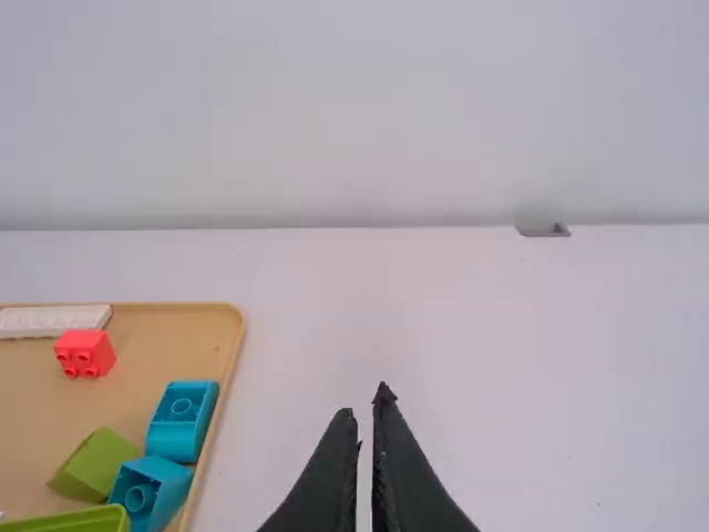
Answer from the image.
> Give me the side offset to the wooden tray seen at (x=166, y=343), measured from the fingertips. Round it. Answer in a sentence.
Laterally, the wooden tray seen at (x=166, y=343) lies away from the gripper tips by 18cm left.
> Find the distance between the wooden tray seen at (x=166, y=343) and the camera. Round it. Answer in a sentence.
The camera is separated from the wooden tray seen at (x=166, y=343) by 38cm.
> In this image, is the green box seen at (x=84, y=477) less than 10cm from the tips of the fingers? Write 1 for yes and 0 for no.
0
